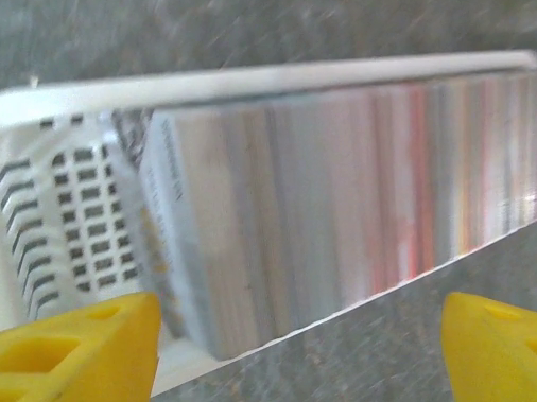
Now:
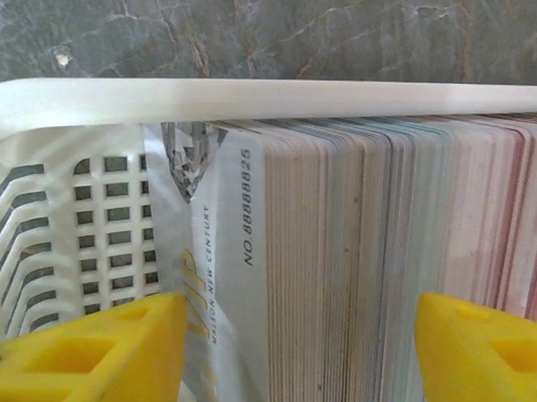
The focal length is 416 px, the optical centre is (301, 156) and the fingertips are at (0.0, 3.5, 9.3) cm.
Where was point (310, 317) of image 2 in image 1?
[229, 234]
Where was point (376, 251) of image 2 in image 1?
[272, 185]
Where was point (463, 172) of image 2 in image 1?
[331, 124]
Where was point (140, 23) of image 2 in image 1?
[88, 48]
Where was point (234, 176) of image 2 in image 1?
[161, 142]
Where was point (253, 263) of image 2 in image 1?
[183, 200]
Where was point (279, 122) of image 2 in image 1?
[193, 104]
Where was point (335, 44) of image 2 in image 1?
[244, 46]
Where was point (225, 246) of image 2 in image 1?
[165, 194]
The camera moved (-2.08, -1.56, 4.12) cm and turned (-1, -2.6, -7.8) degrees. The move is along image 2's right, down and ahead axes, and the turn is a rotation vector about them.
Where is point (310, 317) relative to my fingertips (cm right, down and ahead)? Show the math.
In image 1: (229, 234)
Lens distortion: small
With the camera's turn undone = (229, 234) rotated by (1, 2.6, 7.8) degrees = (239, 217)
Shift in y = 217 - 317 = -100 px
Pixels from centre = 217 - 156 = 61 px
Depth = (focal length · move down - pixels from centre · move ahead) / shift = (416 · (-1.56) - 61 · 4.12) / (-100) = (-648.96 - 251.32) / (-100) = -900.28 / (-100) = 9.0 cm
Right of the camera = (x - centre x) · depth / focal length = (310 - 301) · 9.0 / 416 = 0.2 cm
Down from the camera = (y - centre y) · depth / focal length = (317 - 156) · 9.0 / 416 = 3.5 cm
Offset = (right, down, depth) - fingertips = (0.2, 3.5, 9.0) - (0.0, 3.5, 9.3) = (0.2, 0.0, -0.3) cm
Between the fingers? yes
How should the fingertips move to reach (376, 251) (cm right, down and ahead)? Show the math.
In image 1: (272, 185)
Lens distortion: small
With the camera's turn undone = (272, 185) rotated by (1, 2.6, 7.8) degrees = (288, 175)
Shift in x = 288 - 376 = -88 px
Pixels from centre = 288 - 301 = -13 px
Depth = (focal length · move right - pixels from centre · move ahead) / shift = (416 · (-2.08) - (-13) · 4.12) / (-88) = (-865.28 - (-53.56)) / (-88) = -811.72 / (-88) = 9.2 cm
Right of the camera = (x - centre x) · depth / focal length = (376 - 301) · 9.2 / 416 = 1.7 cm
Down from the camera = (y - centre y) · depth / focal length = (251 - 156) · 9.2 / 416 = 2.1 cm
Offset = (right, down, depth) - fingertips = (1.7, 2.1, 9.2) - (0.0, 3.5, 9.3) = (1.7, -1.4, -0.1) cm
Between the fingers? maybe
